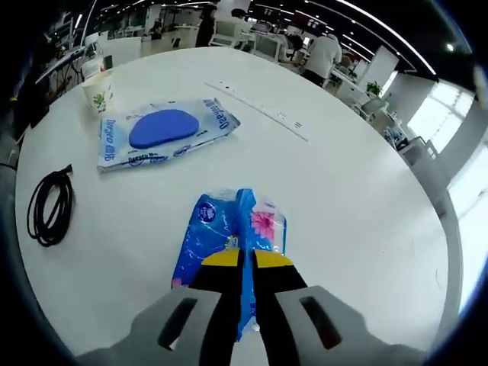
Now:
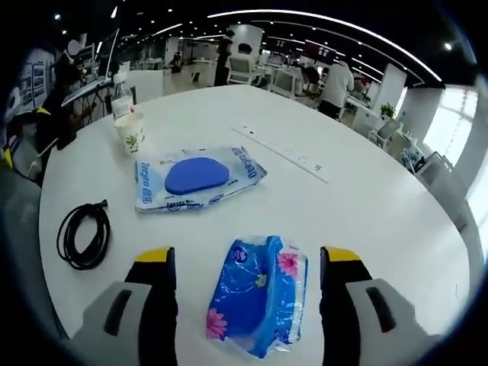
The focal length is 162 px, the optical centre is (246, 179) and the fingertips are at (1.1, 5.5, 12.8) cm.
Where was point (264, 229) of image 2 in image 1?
[235, 184]
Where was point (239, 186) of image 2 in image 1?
[208, 137]
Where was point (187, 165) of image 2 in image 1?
[154, 117]
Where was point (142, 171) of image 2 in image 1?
[106, 128]
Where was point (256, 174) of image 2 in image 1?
[228, 125]
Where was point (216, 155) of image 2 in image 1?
[186, 107]
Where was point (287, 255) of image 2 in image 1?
[262, 214]
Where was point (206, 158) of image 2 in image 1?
[175, 109]
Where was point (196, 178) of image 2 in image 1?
[162, 131]
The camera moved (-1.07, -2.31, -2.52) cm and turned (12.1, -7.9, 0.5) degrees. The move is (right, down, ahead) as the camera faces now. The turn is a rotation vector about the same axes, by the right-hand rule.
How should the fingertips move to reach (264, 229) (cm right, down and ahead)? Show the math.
Match in image 1: (235, 184)
Lens distortion: too large to triangulate
Depth ≈ 22.1 cm
Right of the camera ≈ 2.5 cm
Down from the camera ≈ 7.1 cm
Offset = (right, down, depth) − fingertips = (2.5, 7.1, 22.1) − (1.1, 5.5, 12.8) = (1.4, 1.6, 9.3) cm
Between the fingers? no
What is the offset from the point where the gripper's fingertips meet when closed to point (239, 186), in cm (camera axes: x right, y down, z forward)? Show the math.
Match in image 1: (208, 137)
Lens distortion: too large to triangulate
Depth ≈ 26.3 cm
Right of the camera ≈ -1.3 cm
Down from the camera ≈ 1.1 cm
Offset = (right, down, depth) − fingertips = (-1.3, 1.1, 26.3) − (1.1, 5.5, 12.8) = (-2.4, -4.4, 13.5) cm
Between the fingers? no
